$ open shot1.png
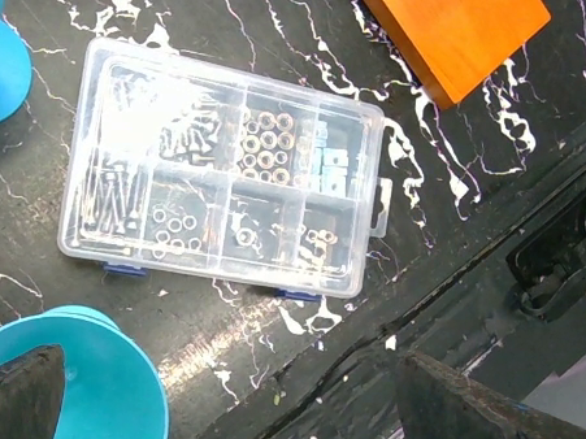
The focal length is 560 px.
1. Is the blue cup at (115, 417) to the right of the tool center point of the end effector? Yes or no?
No.
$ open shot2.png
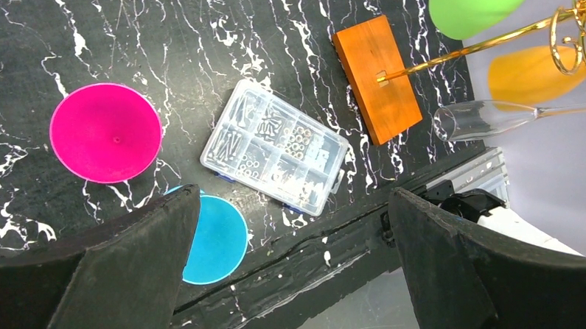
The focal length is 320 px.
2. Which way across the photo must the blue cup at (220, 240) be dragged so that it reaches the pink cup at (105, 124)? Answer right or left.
left
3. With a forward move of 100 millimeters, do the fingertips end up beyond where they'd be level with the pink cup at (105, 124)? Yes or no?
No.
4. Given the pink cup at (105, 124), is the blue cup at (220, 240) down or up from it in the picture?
down
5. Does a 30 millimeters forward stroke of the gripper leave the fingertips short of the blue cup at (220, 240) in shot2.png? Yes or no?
Yes.
